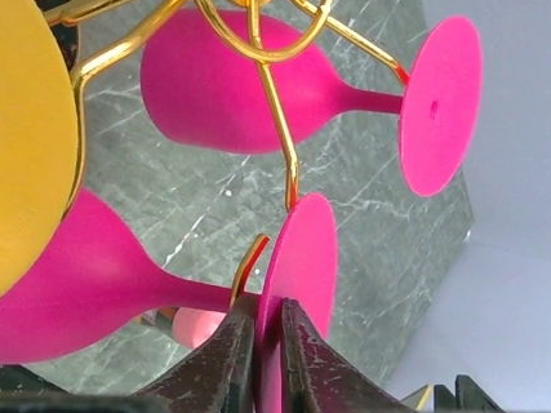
Question: In this photo, does the spot at (x=172, y=120) lie less than 62 centimetres from the point the shot was taken from?
A. No
B. Yes
Answer: B.

Question: Distance from camera to the spot at (x=500, y=245) minus distance to the spot at (x=343, y=94): what is it?
A. 29.8 centimetres
B. 84.5 centimetres
C. 50.2 centimetres
D. 17.7 centimetres
Answer: B.

Question: Of the spot at (x=278, y=160) and the spot at (x=474, y=394), is the latter farther from the camera?
A. No
B. Yes
Answer: A.

